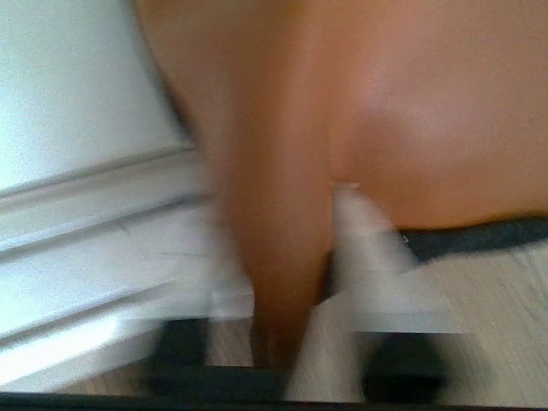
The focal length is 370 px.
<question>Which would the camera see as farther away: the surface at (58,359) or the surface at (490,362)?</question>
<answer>The surface at (490,362).</answer>
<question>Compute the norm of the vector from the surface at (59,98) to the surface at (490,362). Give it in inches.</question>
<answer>17.0 inches.</answer>
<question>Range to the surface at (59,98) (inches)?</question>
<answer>8.2 inches.</answer>
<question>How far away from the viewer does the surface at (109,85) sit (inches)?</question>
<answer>8.6 inches.</answer>
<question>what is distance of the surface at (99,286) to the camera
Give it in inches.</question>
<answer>8.2 inches.</answer>
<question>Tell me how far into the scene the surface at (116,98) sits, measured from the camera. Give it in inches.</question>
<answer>8.7 inches.</answer>
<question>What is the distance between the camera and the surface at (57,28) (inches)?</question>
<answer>8.3 inches.</answer>
